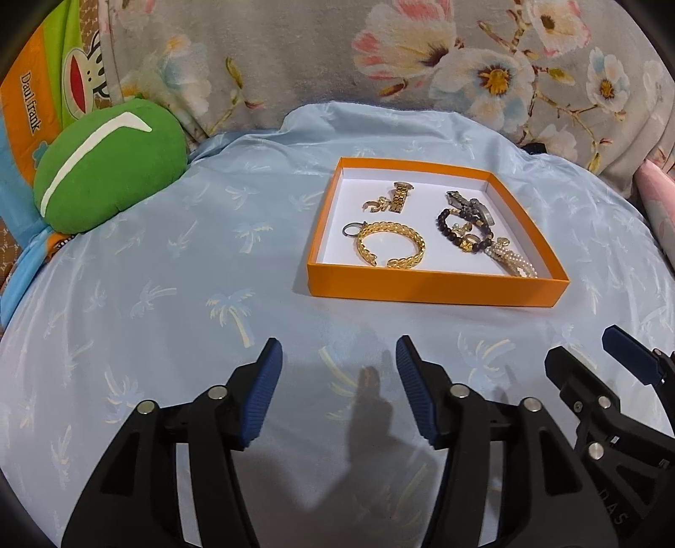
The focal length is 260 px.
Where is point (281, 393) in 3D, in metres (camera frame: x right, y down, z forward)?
(-0.031, 0.067, 0.132)

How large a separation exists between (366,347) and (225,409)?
0.330 feet

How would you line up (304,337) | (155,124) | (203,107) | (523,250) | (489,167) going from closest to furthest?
(304,337) < (523,250) < (489,167) < (155,124) < (203,107)

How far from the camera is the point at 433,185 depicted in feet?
1.010

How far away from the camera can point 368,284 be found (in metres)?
0.169

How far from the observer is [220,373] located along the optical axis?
0.457 ft

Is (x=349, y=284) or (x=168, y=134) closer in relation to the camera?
(x=349, y=284)

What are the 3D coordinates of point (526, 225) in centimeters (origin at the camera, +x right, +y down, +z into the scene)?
(19.4, -5.0, 21.2)

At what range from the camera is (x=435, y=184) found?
1.014ft

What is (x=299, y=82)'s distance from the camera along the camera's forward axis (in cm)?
36.9

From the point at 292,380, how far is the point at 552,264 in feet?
0.734

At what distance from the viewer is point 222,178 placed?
327 millimetres

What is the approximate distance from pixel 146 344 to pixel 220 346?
0.216 feet

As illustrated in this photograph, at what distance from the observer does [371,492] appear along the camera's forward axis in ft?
0.296

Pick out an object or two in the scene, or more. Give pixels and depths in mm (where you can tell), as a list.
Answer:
- link band (399,196)
- white floor (435,291): 166 mm

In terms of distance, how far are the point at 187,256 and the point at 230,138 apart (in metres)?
0.344

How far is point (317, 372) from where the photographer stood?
0.464ft

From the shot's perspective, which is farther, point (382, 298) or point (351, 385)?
point (382, 298)
